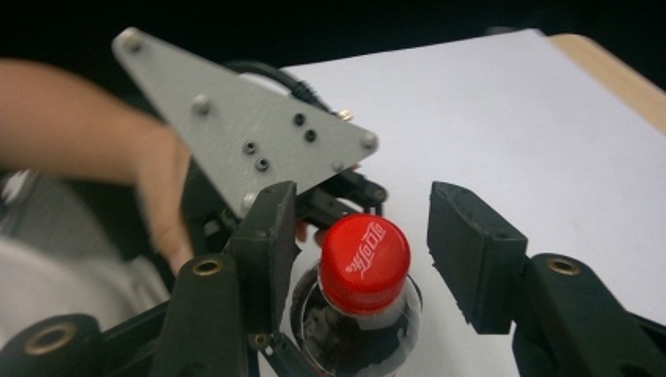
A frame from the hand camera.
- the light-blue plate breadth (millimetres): no light-blue plate in view
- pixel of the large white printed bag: not found
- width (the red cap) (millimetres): 25
